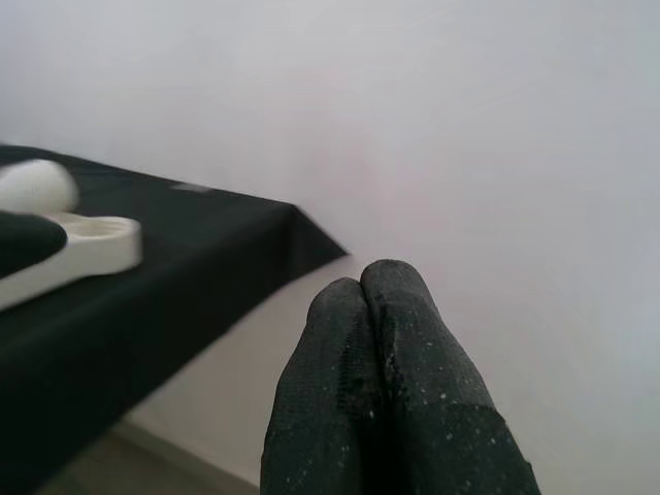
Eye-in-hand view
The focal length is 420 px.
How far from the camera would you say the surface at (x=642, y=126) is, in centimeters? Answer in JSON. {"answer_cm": 35.4}
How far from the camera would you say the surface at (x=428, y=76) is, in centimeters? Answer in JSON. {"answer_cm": 41.1}
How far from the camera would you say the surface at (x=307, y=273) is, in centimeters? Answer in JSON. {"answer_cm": 51.7}
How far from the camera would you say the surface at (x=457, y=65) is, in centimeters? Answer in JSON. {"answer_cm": 39.6}
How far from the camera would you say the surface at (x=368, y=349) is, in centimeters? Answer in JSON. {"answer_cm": 6.7}
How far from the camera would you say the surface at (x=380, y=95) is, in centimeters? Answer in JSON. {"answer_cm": 43.7}
